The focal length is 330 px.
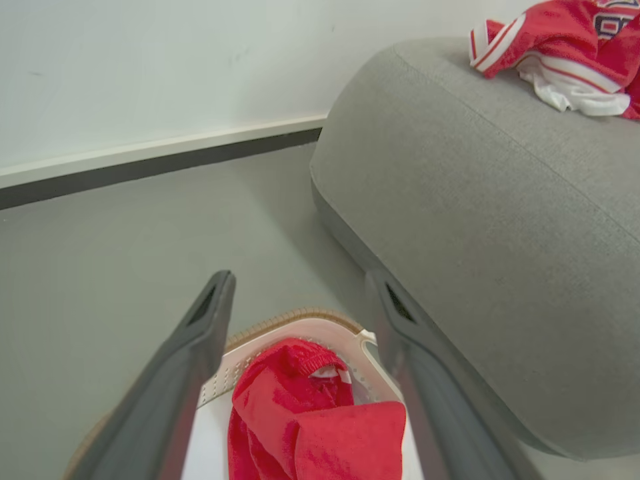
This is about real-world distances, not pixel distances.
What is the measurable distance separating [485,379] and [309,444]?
27.6 centimetres

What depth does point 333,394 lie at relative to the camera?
36.6 centimetres

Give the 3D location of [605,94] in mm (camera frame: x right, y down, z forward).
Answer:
(305, -156, 361)

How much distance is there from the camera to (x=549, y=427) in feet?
1.209

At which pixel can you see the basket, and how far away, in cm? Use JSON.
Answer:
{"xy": [293, 319], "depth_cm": 33.5}

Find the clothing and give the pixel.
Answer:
[299,414]

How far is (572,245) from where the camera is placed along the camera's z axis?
316mm

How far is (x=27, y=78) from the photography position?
1.178ft

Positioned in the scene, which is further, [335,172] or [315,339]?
[335,172]

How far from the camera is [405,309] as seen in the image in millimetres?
90

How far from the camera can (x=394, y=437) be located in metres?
0.265

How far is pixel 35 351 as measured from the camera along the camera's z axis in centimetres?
35.1

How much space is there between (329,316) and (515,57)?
0.341 m

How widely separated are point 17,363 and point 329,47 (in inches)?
27.78

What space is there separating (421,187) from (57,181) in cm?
52.8

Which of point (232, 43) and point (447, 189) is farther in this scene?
point (232, 43)

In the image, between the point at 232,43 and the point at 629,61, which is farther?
the point at 232,43

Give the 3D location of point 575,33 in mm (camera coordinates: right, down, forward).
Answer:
(263, -213, 346)

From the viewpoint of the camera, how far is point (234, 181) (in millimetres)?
649
